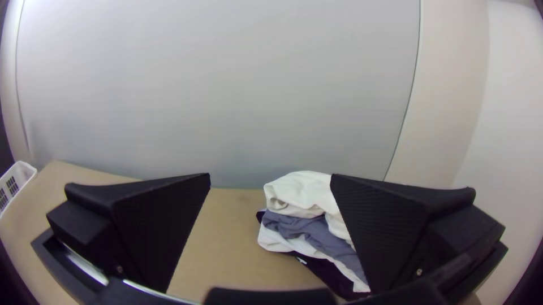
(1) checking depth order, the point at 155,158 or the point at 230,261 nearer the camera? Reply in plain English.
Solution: Between the point at 230,261 and the point at 155,158, the nearer to the camera turns out to be the point at 230,261.
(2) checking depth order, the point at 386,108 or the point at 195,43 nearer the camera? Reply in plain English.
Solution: Between the point at 195,43 and the point at 386,108, the nearer to the camera turns out to be the point at 195,43.
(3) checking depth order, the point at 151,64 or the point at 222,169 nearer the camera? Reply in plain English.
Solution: Between the point at 222,169 and the point at 151,64, the nearer to the camera turns out to be the point at 151,64.
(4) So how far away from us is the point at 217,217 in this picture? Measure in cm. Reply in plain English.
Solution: The camera sees the point at 217,217 at a depth of 43.4 cm.
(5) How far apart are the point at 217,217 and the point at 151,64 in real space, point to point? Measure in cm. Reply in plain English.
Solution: Straight-line distance, the point at 217,217 to the point at 151,64: 43.2 cm.
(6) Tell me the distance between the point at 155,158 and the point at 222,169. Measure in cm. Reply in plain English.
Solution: The distance of the point at 155,158 from the point at 222,169 is about 21.8 cm.
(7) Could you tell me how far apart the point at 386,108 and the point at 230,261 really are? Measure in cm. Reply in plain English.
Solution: The point at 230,261 lies at a distance from the point at 386,108 of about 65.9 cm.
